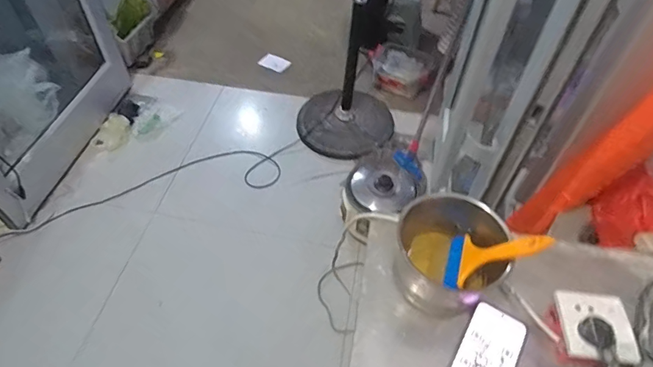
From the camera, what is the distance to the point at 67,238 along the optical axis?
1.668 metres

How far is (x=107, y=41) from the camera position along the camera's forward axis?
195.4 centimetres

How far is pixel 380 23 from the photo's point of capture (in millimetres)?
2020

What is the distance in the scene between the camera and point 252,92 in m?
2.102

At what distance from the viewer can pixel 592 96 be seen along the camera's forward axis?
78.7 centimetres

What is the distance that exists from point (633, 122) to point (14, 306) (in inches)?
82.54

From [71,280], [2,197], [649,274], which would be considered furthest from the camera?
[71,280]

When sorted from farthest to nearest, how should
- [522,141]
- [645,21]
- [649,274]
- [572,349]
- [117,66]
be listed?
[117,66], [645,21], [522,141], [649,274], [572,349]

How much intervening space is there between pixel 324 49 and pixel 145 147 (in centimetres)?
124.0

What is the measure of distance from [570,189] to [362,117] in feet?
3.293

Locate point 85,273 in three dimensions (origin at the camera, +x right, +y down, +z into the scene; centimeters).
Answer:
(-96.9, 36.0, 169.8)

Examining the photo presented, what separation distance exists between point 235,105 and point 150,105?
1.308 feet

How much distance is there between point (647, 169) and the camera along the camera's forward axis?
3.819 ft

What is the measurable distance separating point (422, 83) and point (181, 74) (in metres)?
1.282

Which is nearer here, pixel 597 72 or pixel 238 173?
pixel 597 72

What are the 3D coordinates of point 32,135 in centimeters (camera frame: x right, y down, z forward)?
(-114.1, -18.6, 161.1)

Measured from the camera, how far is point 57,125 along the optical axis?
1.682 metres

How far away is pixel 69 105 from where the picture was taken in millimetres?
1715

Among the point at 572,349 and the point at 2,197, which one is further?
the point at 2,197

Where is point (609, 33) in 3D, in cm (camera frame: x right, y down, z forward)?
(44.9, -23.9, 70.1)

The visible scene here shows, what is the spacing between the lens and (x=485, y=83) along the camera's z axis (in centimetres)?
82.2

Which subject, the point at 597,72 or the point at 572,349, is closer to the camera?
the point at 572,349

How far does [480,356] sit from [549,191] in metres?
0.730
